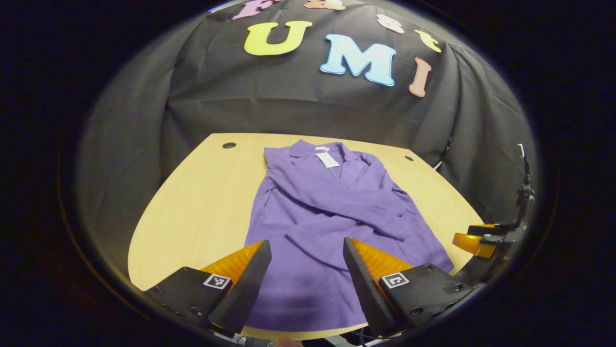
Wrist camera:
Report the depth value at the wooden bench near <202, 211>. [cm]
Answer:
Depth: 27.8 cm.
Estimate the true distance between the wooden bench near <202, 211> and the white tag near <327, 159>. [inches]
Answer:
17.4 in or so.
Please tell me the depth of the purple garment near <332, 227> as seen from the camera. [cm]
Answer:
The purple garment near <332, 227> sits about 27.5 cm away.
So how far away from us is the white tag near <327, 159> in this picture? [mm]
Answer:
I'd estimate 550 mm.
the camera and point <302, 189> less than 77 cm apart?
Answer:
yes
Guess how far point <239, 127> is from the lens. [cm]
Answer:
That's 73.9 cm.
